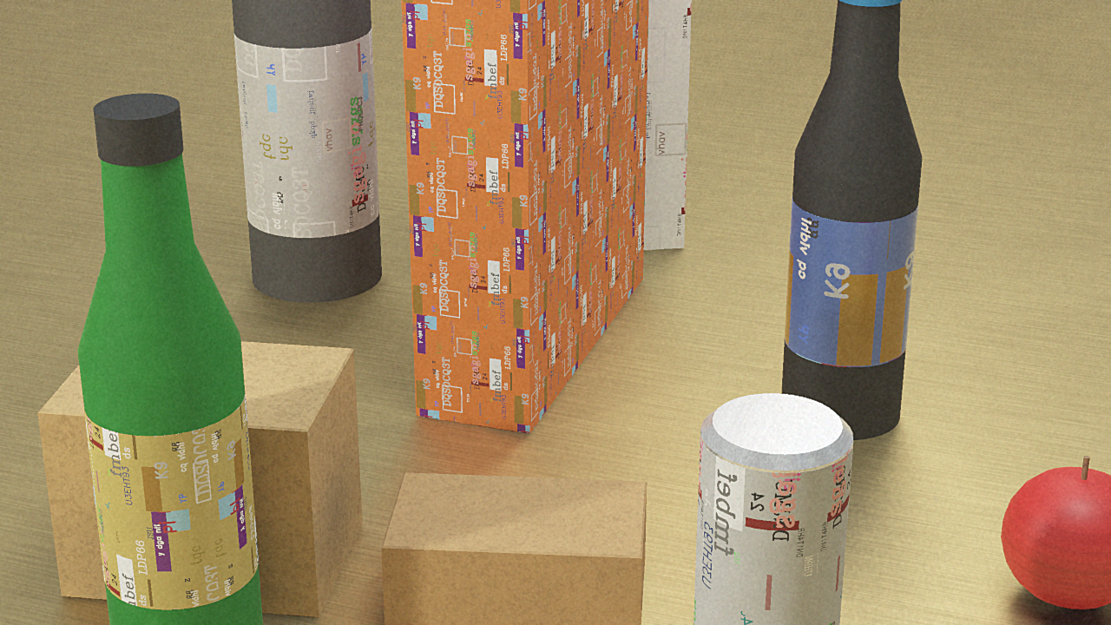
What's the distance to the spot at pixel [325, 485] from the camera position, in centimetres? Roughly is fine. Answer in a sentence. From the lens, the spot at pixel [325, 485] is about 78 centimeters away.
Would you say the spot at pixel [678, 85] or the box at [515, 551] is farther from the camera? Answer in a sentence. Comparing the box at [515, 551] and the spot at pixel [678, 85], the more distant object is the spot at pixel [678, 85].
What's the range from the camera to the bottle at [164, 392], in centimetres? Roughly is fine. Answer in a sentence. The bottle at [164, 392] lies at roughly 68 centimeters from the camera.
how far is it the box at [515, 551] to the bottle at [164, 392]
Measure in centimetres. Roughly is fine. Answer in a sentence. The 3D distance between the box at [515, 551] and the bottle at [164, 392] comes to 16 centimeters.
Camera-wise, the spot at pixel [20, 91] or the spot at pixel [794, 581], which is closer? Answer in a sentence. In the depth comparison of the spot at pixel [20, 91] and the spot at pixel [794, 581], the closer one is the spot at pixel [794, 581].
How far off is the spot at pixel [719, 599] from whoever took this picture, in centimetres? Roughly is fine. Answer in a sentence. Looking through the camera, the spot at pixel [719, 599] is about 66 centimeters away.
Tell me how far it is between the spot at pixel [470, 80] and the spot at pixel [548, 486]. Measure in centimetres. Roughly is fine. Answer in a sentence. distance from the spot at pixel [470, 80] to the spot at pixel [548, 486] is roughly 19 centimeters
